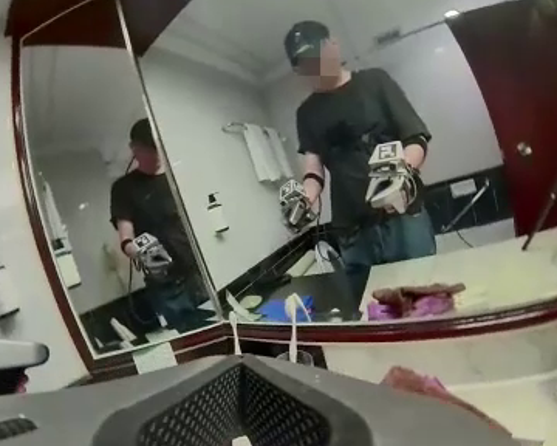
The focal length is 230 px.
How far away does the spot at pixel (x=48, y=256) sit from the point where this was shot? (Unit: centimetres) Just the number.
40.0

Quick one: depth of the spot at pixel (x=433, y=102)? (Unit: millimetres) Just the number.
1806

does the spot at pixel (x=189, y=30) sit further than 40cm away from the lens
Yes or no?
Yes

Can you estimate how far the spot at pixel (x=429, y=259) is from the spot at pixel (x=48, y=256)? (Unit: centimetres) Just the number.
118.7

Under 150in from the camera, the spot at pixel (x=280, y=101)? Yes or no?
Yes

